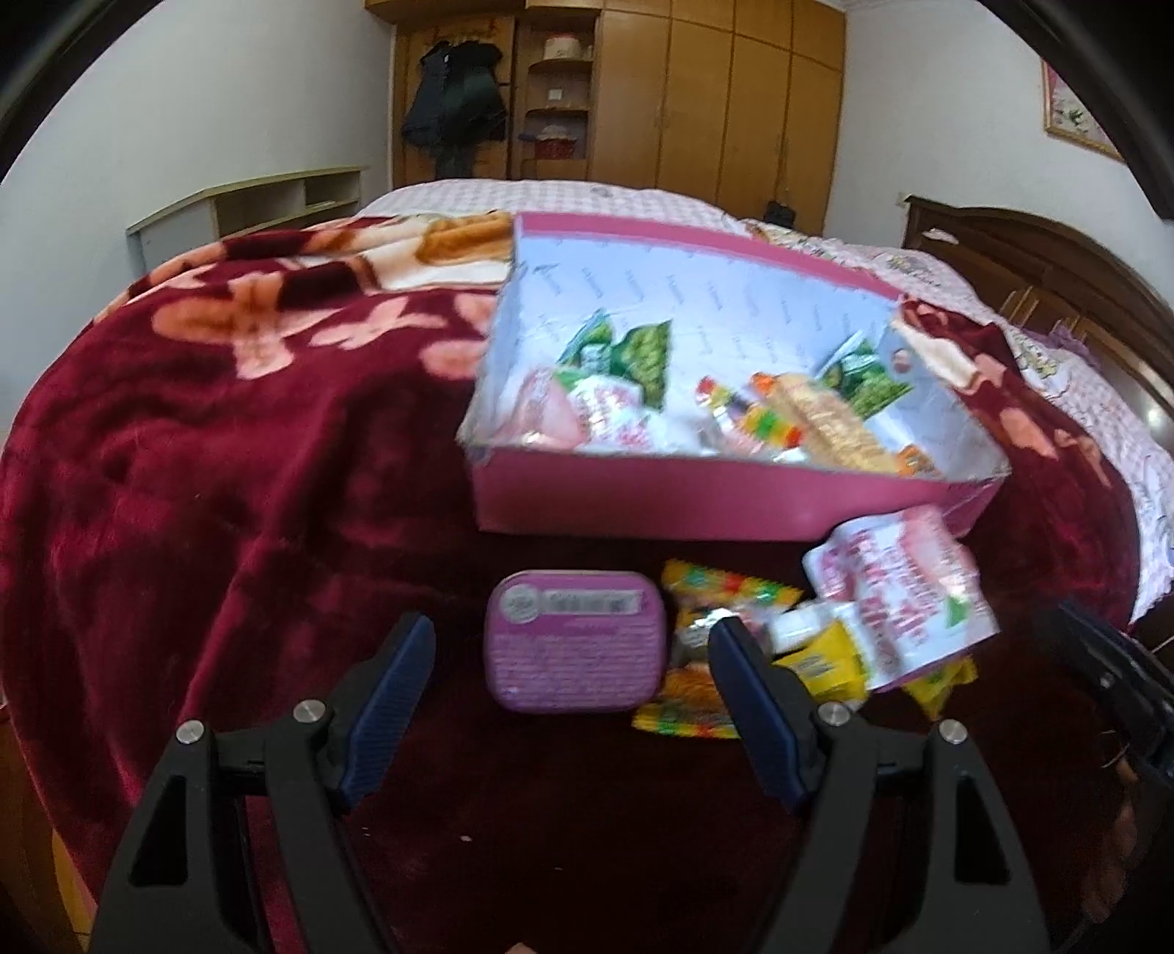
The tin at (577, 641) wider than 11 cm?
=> no
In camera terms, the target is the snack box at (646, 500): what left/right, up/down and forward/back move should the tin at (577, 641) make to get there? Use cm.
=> right by 3 cm, then up by 4 cm, then forward by 2 cm
